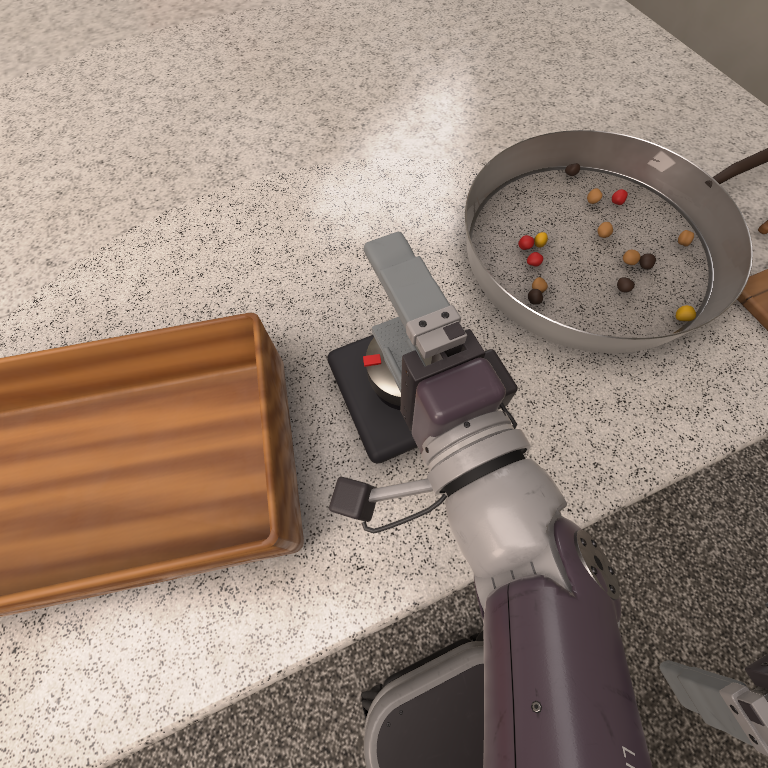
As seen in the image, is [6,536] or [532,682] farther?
[6,536]

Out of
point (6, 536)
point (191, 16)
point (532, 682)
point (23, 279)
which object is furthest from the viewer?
point (191, 16)

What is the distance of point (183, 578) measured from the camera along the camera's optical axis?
1.548 feet

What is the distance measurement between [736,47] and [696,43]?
0.195 metres

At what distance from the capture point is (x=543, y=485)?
0.776 feet

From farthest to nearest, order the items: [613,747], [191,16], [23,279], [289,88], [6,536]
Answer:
[191,16] → [289,88] → [23,279] → [6,536] → [613,747]

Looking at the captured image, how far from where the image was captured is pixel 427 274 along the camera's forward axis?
263 mm

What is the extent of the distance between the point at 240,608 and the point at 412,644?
0.890 metres

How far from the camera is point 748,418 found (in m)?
0.532

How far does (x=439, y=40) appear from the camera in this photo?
905 mm

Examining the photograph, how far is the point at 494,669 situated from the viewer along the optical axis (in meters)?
0.189

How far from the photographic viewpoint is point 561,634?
184 millimetres

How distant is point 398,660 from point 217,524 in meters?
0.928

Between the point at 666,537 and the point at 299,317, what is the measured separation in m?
1.312

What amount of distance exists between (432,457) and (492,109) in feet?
2.670

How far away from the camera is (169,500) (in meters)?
0.499

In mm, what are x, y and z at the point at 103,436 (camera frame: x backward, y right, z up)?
(-535, -364, -68)

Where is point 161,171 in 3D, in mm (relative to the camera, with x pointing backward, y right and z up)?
(-755, -408, 389)

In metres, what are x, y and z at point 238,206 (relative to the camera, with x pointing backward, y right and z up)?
(-0.713, -0.252, 0.307)

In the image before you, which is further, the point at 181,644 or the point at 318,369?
the point at 318,369

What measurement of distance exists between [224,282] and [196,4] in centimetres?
86.0

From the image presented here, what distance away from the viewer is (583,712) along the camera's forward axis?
0.158 meters

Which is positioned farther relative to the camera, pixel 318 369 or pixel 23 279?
pixel 23 279
